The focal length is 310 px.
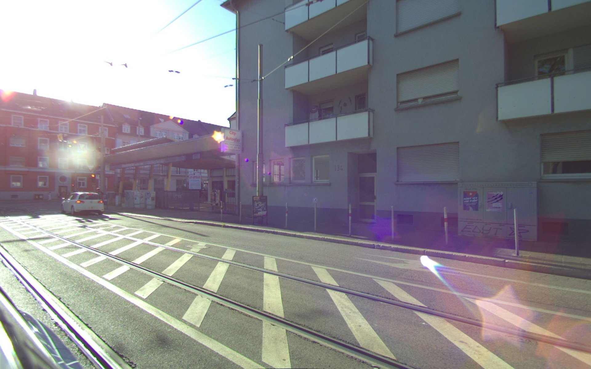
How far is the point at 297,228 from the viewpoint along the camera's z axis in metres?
12.0

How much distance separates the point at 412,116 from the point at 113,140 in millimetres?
67799

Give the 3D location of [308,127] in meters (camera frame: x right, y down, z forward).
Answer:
(0.83, -2.52, 14.12)

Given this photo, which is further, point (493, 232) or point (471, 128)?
point (471, 128)

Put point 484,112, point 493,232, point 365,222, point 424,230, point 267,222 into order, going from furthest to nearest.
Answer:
point 267,222 > point 365,222 > point 424,230 > point 484,112 > point 493,232

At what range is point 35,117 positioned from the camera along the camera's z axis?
180ft

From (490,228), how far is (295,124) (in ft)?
29.2

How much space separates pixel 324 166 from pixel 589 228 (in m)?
14.0

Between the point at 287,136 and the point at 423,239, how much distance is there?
819 cm

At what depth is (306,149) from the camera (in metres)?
14.7

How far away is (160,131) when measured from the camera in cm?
7240

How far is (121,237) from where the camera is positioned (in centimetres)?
998

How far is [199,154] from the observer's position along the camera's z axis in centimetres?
2225

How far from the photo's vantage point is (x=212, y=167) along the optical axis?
3464 cm

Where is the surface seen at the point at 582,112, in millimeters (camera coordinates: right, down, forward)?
(7966, -1887, 8391)

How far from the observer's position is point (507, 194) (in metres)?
9.06

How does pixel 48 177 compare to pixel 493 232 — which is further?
pixel 48 177

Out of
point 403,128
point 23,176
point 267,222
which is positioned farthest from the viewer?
point 23,176

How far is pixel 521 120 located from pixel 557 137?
101cm

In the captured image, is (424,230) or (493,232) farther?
(424,230)

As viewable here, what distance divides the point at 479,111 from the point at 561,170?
2.78 meters

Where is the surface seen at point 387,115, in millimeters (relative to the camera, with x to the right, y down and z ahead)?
(3808, -2602, 12077)

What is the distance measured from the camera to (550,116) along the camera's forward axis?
29.0ft
